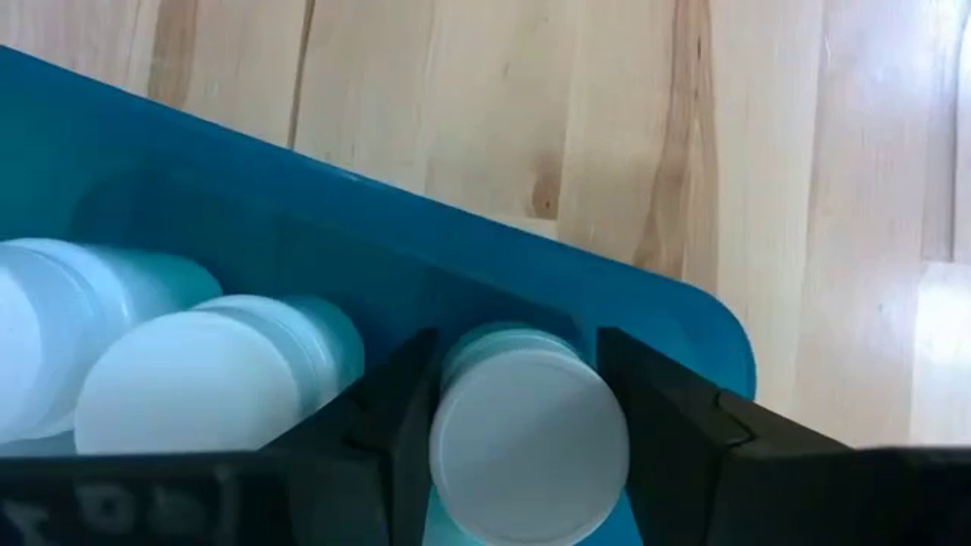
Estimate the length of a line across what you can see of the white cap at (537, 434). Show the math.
Real span: about 3.3 cm
Edge pixels: (430, 434), (627, 434)
Span in the image = 627 - 430 = 197 px
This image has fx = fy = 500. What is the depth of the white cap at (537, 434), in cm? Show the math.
Distance = focal length * real span / span in the image = 500 * 3.3 / 197 = 8.4 cm
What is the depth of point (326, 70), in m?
0.156
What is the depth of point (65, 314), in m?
0.085
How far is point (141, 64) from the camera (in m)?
0.150
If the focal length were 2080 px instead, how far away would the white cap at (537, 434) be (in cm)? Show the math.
Distance = focal length * real span / span in the image = 2080 * 3.3 / 197 = 34.8 cm
